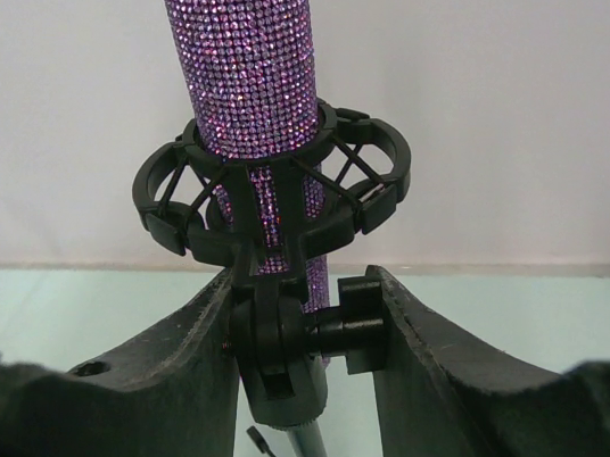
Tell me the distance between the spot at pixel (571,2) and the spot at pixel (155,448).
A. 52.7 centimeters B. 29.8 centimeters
A.
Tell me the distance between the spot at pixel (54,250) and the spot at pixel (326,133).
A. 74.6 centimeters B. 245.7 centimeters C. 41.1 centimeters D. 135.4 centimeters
A.
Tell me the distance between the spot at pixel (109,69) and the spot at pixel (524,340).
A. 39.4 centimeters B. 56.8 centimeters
B.
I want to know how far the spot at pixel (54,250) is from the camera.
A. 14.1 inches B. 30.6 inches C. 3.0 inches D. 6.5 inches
B.
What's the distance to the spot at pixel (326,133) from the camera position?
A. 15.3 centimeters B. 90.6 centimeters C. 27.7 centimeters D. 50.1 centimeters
A.
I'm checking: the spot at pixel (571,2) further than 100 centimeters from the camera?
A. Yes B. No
B.
